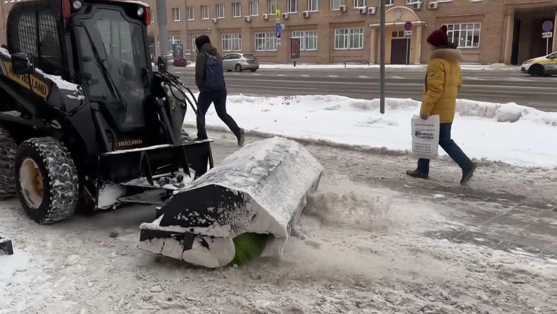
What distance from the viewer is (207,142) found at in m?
5.87

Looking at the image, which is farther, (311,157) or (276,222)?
(311,157)

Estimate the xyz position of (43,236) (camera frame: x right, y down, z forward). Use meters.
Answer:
(-2.21, 0.74, 4.85)

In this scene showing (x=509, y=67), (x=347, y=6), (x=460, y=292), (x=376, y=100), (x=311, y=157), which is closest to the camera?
(x=460, y=292)

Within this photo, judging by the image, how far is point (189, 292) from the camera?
375 centimetres

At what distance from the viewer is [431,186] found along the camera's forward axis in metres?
6.61

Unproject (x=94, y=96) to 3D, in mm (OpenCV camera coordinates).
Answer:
(-1876, -611, 5288)

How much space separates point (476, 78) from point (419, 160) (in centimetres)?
2003

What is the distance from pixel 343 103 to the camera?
13326 mm

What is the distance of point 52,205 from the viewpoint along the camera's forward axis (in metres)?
4.85

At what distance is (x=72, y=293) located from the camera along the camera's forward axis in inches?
147

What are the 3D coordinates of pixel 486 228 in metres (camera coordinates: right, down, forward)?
(1.98, 0.68, 5.04)

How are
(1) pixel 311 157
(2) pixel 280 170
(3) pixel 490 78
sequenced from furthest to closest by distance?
(3) pixel 490 78 → (1) pixel 311 157 → (2) pixel 280 170

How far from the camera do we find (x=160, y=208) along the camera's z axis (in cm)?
428

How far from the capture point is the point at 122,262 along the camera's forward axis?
4.31m

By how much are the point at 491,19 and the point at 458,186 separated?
1474 inches

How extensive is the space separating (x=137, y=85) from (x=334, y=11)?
44615 millimetres

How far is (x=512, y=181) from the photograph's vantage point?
6.73 m

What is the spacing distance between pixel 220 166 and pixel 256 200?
885 millimetres

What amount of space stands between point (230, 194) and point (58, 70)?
255 centimetres

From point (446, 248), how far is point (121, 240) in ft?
9.60

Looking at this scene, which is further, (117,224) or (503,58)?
(503,58)

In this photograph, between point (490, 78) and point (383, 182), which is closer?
point (383, 182)
